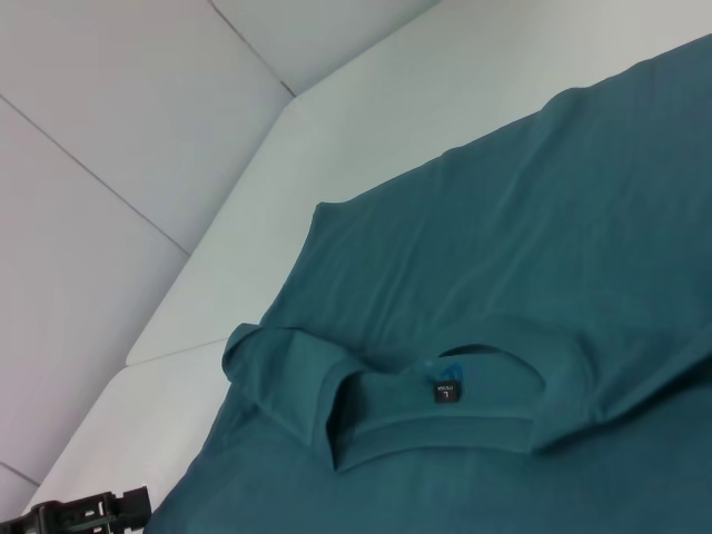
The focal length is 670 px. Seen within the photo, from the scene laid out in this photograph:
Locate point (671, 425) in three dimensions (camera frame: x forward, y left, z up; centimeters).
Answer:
(30.5, -13.8, -7.0)

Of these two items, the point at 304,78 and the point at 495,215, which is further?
the point at 304,78

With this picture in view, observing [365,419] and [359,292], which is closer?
[365,419]

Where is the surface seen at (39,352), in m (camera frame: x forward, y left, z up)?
(0.897, 0.425, -0.108)

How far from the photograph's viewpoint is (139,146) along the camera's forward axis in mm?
1034

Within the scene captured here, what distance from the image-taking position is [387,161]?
0.75 meters

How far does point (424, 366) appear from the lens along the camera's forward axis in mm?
456

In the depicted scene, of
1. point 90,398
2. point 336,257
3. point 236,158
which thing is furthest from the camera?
point 236,158

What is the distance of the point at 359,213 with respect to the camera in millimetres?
696

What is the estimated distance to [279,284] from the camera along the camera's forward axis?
0.73m

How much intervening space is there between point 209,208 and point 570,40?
65.4 cm

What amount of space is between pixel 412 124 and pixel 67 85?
0.53 meters

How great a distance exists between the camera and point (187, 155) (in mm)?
1089

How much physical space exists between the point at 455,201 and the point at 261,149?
2.165 ft

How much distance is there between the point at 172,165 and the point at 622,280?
83.5cm

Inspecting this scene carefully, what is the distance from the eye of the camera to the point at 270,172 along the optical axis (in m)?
1.04

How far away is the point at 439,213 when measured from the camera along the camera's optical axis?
22.96 inches

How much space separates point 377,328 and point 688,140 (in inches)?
9.94

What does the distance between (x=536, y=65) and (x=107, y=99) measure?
0.66 m

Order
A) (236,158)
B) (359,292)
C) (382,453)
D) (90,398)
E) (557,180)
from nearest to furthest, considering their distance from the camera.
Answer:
1. (382,453)
2. (557,180)
3. (359,292)
4. (90,398)
5. (236,158)

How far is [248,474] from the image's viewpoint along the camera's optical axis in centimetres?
51.9

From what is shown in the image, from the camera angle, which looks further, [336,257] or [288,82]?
[288,82]

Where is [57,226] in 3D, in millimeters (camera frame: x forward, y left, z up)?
(933, 418, 60)
